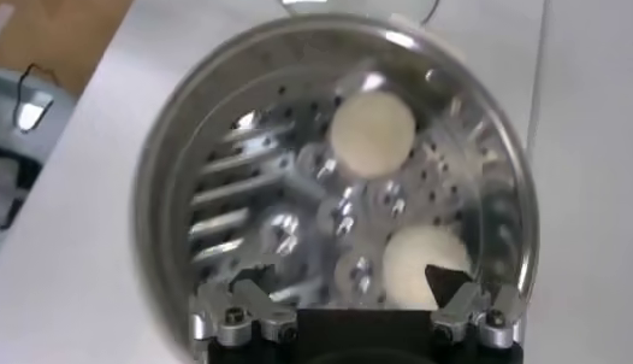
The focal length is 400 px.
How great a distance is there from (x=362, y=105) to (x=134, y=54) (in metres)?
0.34

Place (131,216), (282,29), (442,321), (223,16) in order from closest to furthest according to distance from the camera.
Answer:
(442,321)
(131,216)
(282,29)
(223,16)

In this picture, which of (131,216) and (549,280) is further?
(549,280)

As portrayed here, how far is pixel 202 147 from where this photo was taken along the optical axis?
0.34 meters

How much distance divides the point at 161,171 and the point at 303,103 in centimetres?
14.3

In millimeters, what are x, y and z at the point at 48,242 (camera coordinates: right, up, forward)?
(-293, -66, 442)

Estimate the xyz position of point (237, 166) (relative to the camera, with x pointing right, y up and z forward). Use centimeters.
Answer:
(-6.9, 1.3, 34.9)

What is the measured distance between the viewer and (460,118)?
0.35 meters

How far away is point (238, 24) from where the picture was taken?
54.9 cm

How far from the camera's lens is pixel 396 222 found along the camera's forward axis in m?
0.36

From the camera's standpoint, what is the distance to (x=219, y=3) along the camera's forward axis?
553mm

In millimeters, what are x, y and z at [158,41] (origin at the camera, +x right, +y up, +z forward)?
(-208, 184, 523)

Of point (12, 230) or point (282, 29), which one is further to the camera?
point (12, 230)

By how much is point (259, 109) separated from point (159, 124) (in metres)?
0.11

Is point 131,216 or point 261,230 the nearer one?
point 131,216

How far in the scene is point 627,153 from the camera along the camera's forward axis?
16.91 inches

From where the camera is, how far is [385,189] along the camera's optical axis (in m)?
0.36

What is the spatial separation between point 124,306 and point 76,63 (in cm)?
112.6

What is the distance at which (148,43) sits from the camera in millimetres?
520

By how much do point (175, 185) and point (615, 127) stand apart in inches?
19.11

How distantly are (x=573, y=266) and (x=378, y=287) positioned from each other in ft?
0.84

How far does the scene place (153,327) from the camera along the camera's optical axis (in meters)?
0.44

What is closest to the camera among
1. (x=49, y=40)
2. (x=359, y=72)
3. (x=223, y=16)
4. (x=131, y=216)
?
(x=131, y=216)
